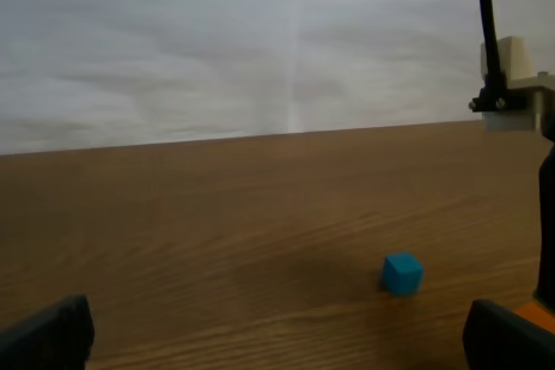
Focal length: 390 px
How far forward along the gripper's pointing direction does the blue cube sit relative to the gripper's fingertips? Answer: 21.1cm.
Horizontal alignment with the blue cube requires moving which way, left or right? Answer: Right.
